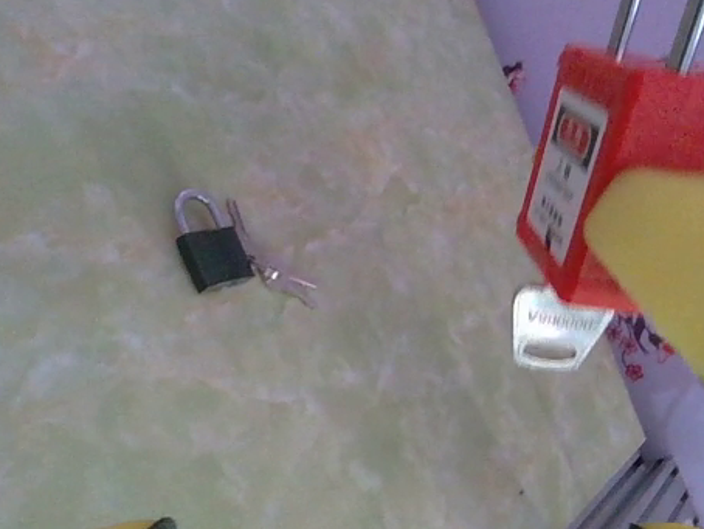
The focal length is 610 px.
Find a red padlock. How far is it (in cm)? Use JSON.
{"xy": [621, 115], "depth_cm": 10.6}
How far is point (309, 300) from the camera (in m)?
0.345
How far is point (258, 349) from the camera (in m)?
0.307
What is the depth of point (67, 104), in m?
0.271
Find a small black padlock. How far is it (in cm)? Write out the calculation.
Position in the image: (217, 262)
Opposite edges: (184, 191), (228, 286)
Size in pixels = sqrt((228 - 184)^2 + (286 - 191)^2) = 105 px
Actual size ≈ 5.3 cm
Distance from the camera = focal length * actual size / size in pixels = 610 * 5.3 / 105 = 30.8 cm
